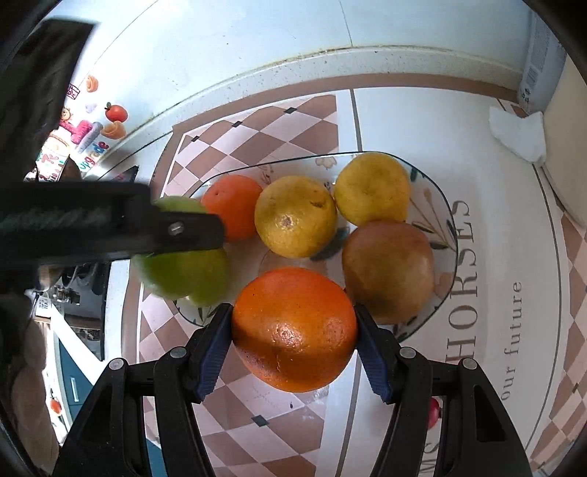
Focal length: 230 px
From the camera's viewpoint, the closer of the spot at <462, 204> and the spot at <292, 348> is the spot at <292, 348>.
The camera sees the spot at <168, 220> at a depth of 8 cm.
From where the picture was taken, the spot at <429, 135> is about 19 cm away.
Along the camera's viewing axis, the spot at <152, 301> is 25 cm out.
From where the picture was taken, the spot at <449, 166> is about 17 cm away.
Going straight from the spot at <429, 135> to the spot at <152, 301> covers 39 cm.
